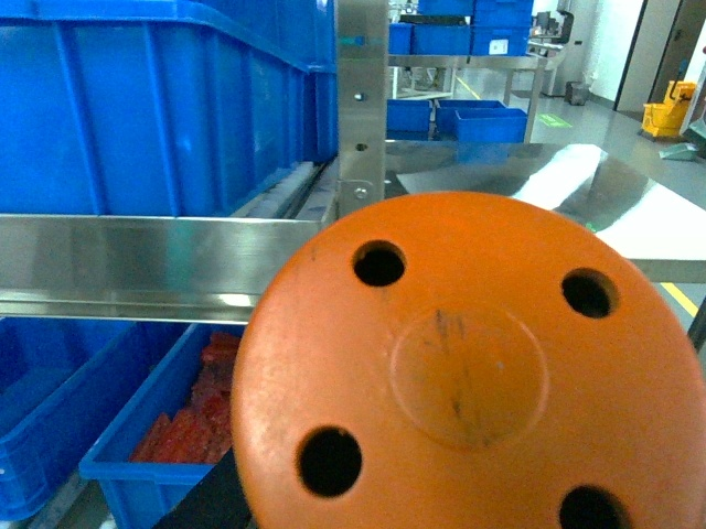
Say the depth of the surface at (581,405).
2.5 in
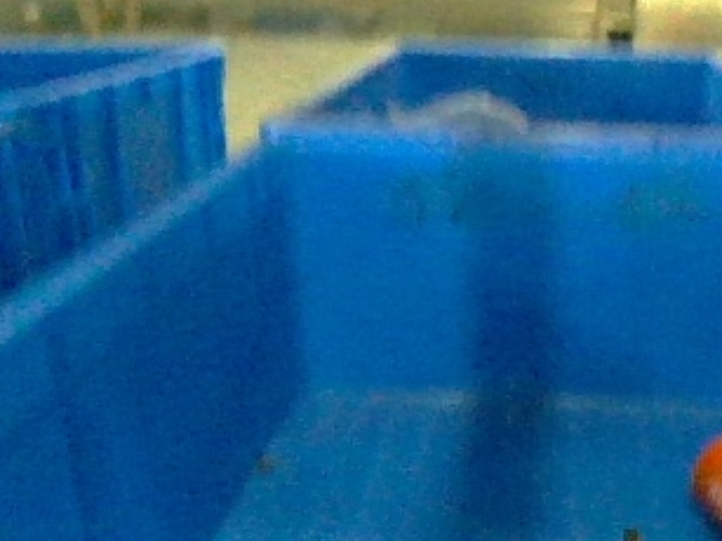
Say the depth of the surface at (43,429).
12.1 in
